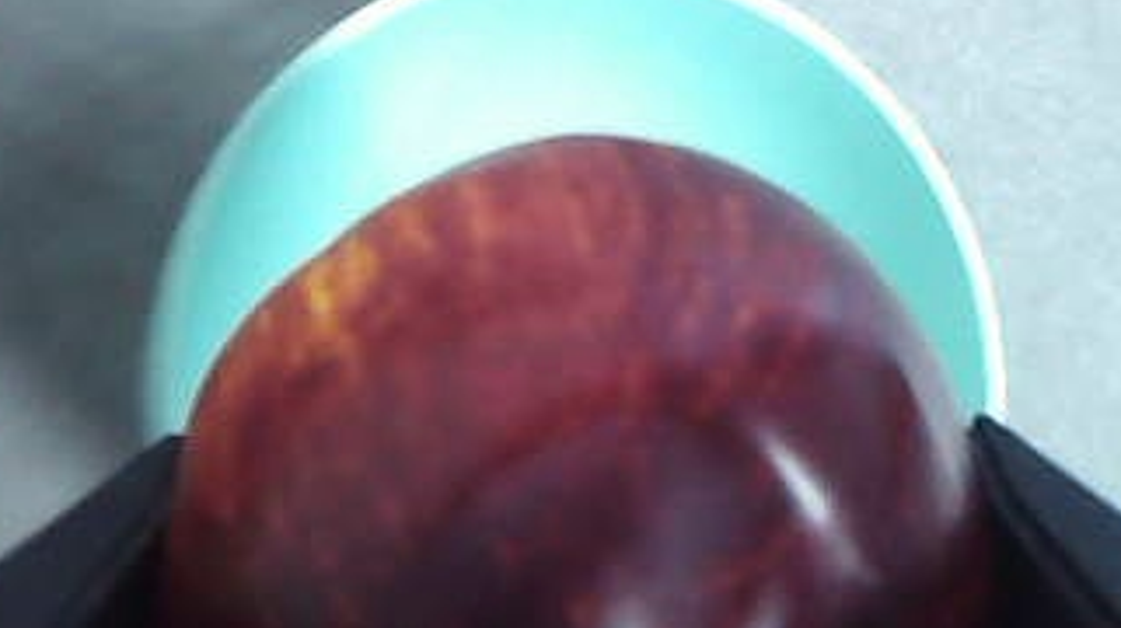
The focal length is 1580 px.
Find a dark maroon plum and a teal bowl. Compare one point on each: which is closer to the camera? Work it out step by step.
Dark maroon plum: at (581, 612), depth ≈ 9.3 cm
Teal bowl: at (518, 47), depth ≈ 25.1 cm
Compare the depths: 9.3 < 25.1
Answer: dark maroon plum
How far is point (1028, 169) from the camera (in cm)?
30.9
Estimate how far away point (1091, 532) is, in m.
0.101
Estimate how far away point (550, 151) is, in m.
0.115
